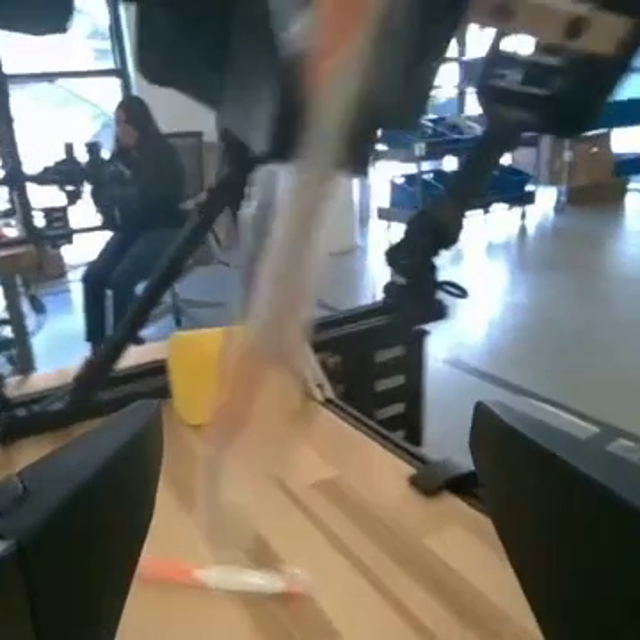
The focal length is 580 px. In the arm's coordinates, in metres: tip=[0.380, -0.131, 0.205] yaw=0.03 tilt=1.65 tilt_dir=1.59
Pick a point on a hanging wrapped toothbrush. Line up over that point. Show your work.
Hanging wrapped toothbrush: pixel (281, 303)
Going straight down, the gripper lands at: (329, 425)
Error right in the picture: about -0.007 m
Error up in the picture: about 0.006 m
Picture right, in the arm's axes = (cos(yaw), sin(yaw)) = (cos(0.03), sin(0.03)) = (1.000, 0.030)
Picture up, in the arm's axes = (-sin(yaw), cos(yaw)) = (-0.030, 1.000)
Move = error right * picture right + error up * picture up = -0.007 * (1.000, 0.030) + 0.006 * (-0.030, 1.000) = (-0.007, 0.006) m
Goal = tip + move = (0.380, -0.131) + (-0.007, 0.006) = (0.373, -0.125) m
Distance to move = sqrt((-0.007)^2 + 0.006^2) = 0.009 m
Lined up before moving (within 0.02 m)? 0.009 < 0.02, so yes
